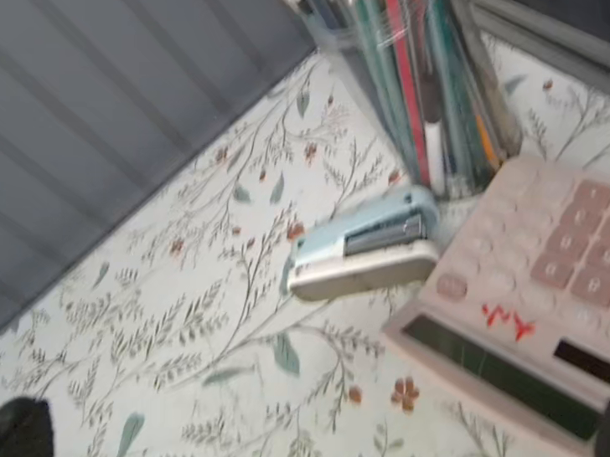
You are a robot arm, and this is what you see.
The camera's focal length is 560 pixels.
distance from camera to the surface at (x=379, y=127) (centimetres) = 36.0
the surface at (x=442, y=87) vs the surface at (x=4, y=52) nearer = surface at (x=442, y=87)
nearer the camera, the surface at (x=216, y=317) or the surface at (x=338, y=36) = surface at (x=338, y=36)
